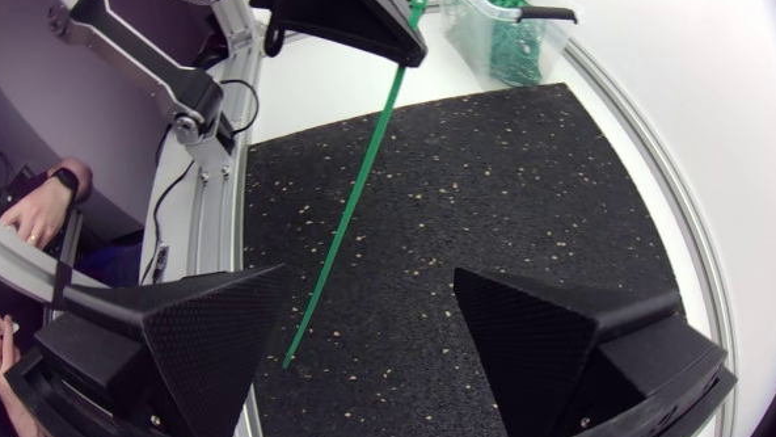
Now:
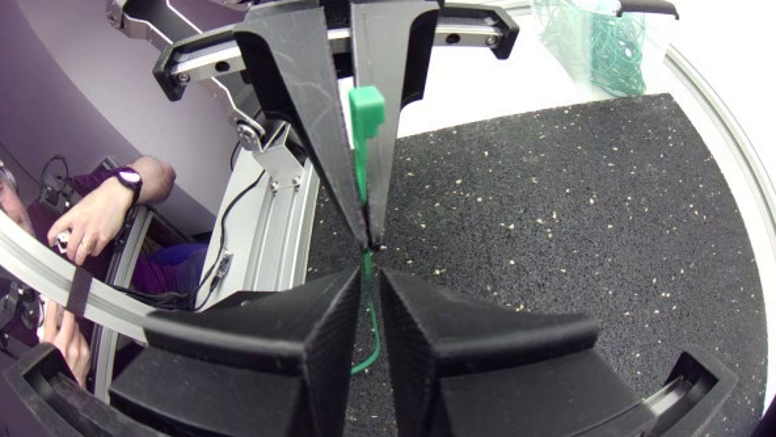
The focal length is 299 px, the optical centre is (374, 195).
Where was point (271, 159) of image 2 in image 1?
[202, 150]
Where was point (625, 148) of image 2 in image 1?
[519, 129]
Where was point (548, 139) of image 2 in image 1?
[448, 124]
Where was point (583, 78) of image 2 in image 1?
[483, 71]
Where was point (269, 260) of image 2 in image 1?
[207, 246]
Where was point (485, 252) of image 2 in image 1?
[398, 218]
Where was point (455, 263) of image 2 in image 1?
[373, 229]
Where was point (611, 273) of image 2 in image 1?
[509, 229]
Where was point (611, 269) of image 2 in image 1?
[508, 226]
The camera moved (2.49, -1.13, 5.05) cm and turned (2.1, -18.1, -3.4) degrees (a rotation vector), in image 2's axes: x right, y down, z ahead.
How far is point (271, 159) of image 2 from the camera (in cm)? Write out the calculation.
Match in image 1: (202, 150)
Lens distortion: too large to triangulate
Estimated depth ≈ 39.5 cm
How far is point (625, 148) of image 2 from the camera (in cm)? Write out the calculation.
Match in image 1: (519, 129)
Lens distortion: too large to triangulate
Estimated depth ≈ 27.3 cm
